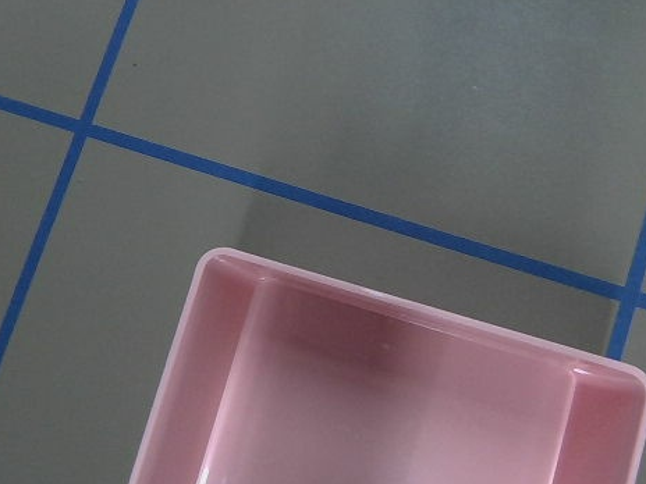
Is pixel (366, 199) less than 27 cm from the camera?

no

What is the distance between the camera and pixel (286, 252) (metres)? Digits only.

0.454

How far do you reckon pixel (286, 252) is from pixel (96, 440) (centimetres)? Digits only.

18.5

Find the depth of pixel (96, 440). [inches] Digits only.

18.0

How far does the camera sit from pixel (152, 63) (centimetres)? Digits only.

48.2

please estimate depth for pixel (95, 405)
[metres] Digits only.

0.459

